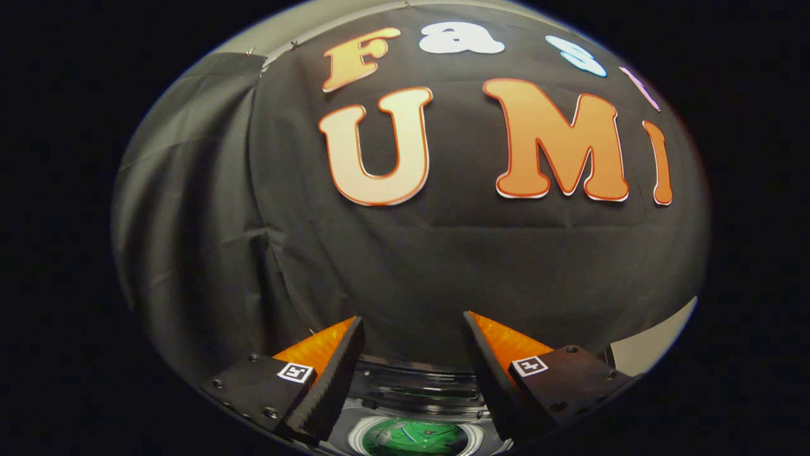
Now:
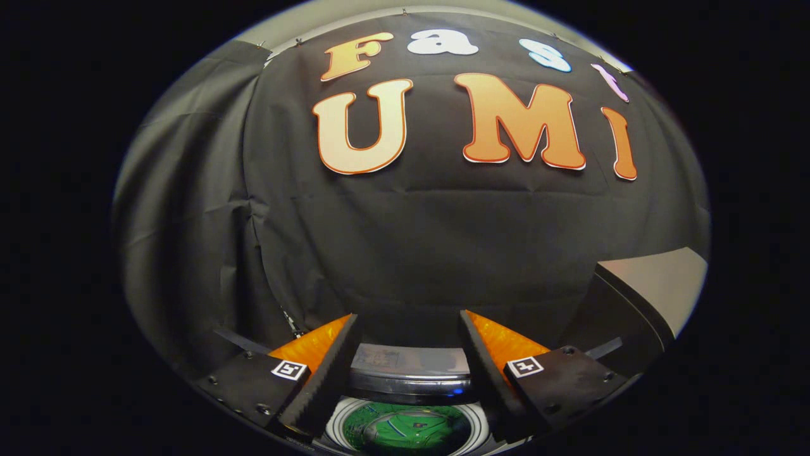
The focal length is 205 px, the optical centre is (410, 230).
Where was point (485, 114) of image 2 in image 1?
[523, 135]
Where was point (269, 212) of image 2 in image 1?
[287, 239]
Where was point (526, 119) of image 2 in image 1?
[570, 141]
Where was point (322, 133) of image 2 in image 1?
[333, 157]
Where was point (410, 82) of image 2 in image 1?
[428, 92]
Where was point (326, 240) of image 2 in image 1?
[348, 269]
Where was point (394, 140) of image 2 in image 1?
[415, 167]
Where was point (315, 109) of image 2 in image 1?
[322, 125]
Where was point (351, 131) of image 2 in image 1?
[365, 154]
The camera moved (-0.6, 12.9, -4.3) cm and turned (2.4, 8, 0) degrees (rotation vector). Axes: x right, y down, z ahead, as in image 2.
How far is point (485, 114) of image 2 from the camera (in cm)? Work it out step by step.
Same point in image 1: (523, 135)
Lens distortion: too large to triangulate
Depth ≈ 43.8 cm
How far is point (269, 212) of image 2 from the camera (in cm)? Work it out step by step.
Same point in image 1: (287, 239)
Lens distortion: too large to triangulate
Depth ≈ 57.1 cm
